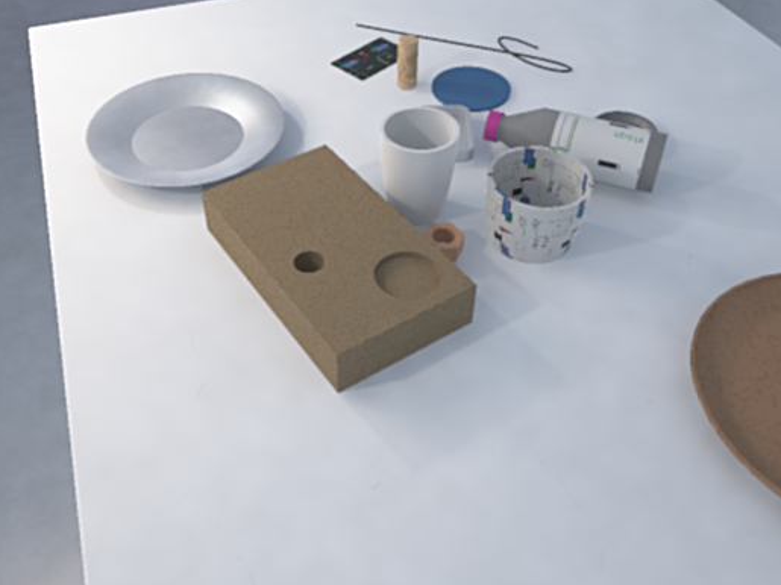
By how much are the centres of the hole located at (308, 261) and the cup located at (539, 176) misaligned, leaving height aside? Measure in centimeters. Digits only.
20.6

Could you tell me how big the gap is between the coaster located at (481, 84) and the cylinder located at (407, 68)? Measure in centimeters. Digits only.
1.6

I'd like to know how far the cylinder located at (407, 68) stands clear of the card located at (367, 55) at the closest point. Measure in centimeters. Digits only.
3.0

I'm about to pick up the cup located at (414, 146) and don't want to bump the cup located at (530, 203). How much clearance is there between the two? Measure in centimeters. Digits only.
2.9

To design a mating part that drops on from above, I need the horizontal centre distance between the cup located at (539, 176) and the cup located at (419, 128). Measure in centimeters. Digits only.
10.6

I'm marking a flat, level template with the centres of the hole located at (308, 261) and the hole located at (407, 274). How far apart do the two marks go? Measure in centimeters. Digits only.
7.8

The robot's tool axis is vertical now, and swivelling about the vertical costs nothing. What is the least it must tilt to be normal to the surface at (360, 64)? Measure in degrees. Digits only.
0

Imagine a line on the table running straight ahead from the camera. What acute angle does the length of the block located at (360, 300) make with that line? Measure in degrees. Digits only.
36

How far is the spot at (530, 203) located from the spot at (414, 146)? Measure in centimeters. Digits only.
11.8

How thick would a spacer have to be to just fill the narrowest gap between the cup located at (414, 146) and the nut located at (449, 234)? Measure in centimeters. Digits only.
1.5

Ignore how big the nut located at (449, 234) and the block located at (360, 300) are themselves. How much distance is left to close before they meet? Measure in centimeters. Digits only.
1.5

